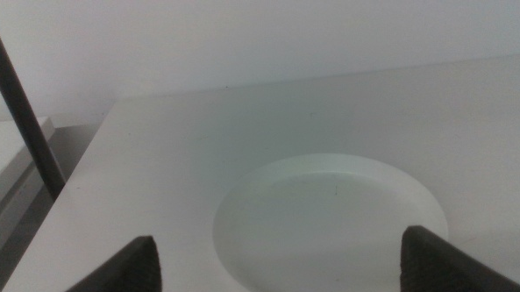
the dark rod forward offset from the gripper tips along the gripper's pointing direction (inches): 10.5
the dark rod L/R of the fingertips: left
